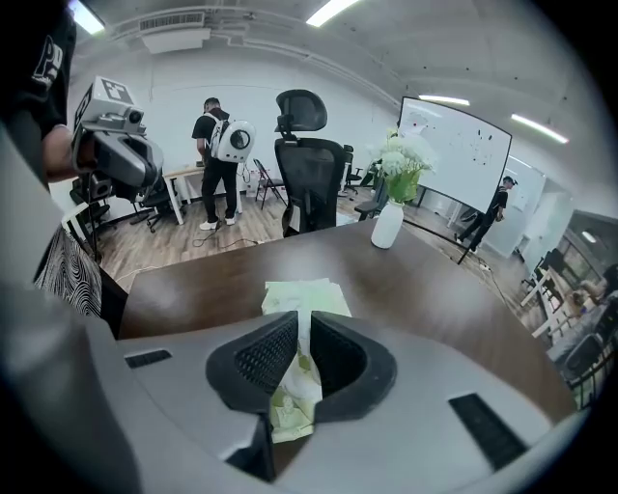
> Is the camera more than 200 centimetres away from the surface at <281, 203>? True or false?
True.
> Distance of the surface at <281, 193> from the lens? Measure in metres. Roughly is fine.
Approximately 2.82 metres.
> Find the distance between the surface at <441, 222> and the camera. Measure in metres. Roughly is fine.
Approximately 2.93 metres.
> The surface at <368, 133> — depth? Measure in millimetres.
Approximately 3289 millimetres.
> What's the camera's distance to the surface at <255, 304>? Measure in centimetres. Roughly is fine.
Approximately 21 centimetres.
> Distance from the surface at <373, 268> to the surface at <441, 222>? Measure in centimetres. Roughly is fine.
Approximately 428 centimetres.
